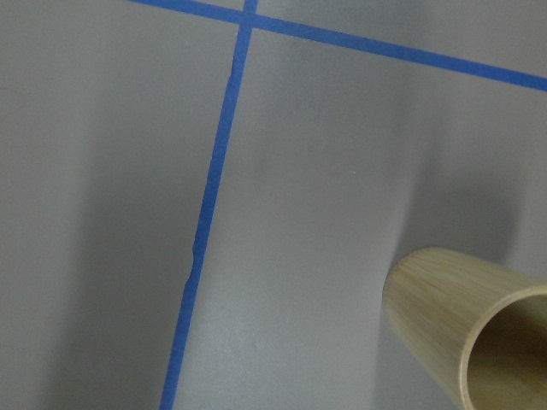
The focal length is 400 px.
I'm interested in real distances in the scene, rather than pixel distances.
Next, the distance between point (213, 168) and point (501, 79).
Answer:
Going straight from point (213, 168) to point (501, 79) covers 23.1 centimeters.
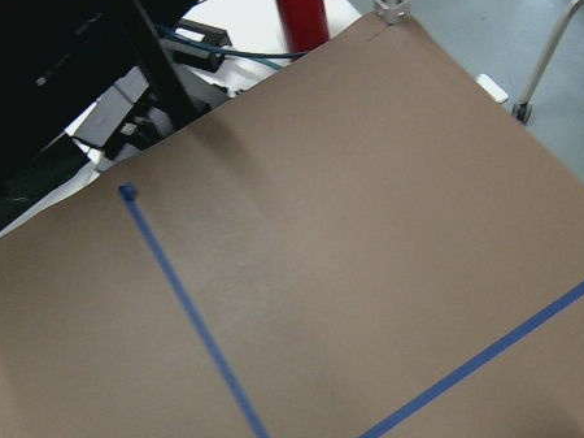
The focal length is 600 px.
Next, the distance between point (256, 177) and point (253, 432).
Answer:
Going straight from point (256, 177) to point (253, 432) covers 26.9 centimeters.
